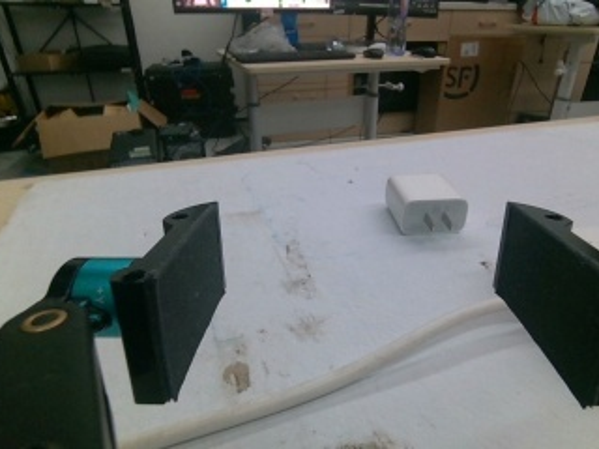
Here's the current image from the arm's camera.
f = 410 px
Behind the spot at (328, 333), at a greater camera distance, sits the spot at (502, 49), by 223.3cm.
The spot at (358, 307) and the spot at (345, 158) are 24.2cm apart.
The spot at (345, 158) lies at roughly 43.2cm from the camera.
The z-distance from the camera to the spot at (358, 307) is 22.0cm.
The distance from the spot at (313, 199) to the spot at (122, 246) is 14.9cm.
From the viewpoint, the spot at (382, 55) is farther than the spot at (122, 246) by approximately 125.1cm.
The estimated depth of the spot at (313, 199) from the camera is 34.3cm.
